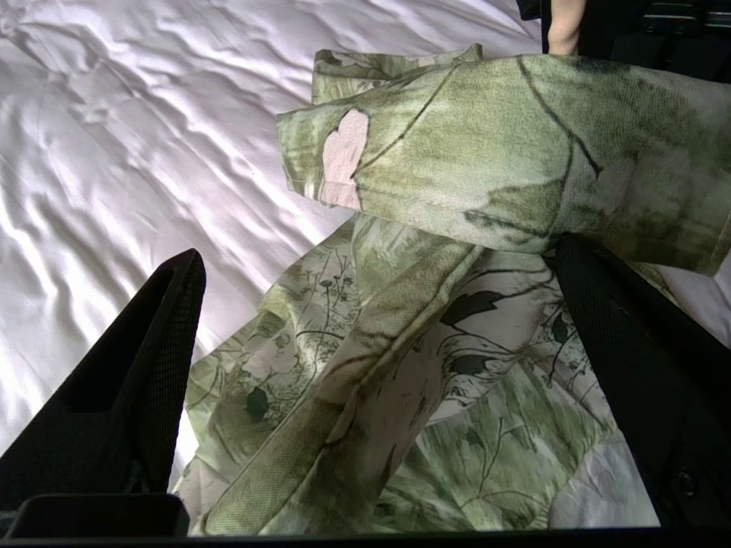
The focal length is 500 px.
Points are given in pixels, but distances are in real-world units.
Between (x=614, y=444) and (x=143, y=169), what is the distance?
463mm

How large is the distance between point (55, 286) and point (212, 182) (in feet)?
0.512

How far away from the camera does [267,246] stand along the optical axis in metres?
0.417

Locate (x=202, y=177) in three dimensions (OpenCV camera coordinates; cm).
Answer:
(-15.1, -8.7, 43.6)

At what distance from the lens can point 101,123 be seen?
446mm

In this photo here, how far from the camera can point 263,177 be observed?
0.440m

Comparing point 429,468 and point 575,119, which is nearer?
point 575,119

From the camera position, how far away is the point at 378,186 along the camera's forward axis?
13.6 cm

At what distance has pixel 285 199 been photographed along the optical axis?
1.425ft

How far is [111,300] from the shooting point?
1.223ft

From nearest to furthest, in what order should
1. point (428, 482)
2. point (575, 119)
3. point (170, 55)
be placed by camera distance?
point (575, 119), point (428, 482), point (170, 55)

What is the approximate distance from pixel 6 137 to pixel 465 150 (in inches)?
18.84

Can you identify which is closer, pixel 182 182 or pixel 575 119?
pixel 575 119

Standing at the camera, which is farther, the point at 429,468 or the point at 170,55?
the point at 170,55

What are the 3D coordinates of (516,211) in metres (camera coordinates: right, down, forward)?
(0.034, -0.014, 0.116)

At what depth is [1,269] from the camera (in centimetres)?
38.1

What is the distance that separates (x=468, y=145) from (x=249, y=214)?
1.100 ft

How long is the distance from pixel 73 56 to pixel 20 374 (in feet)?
1.051

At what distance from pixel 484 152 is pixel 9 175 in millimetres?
457

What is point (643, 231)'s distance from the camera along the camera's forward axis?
0.132 m

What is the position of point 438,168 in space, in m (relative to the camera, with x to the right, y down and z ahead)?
(0.017, -0.026, 0.123)

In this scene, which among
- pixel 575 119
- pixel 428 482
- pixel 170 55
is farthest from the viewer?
pixel 170 55

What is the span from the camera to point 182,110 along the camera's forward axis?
18.25 inches
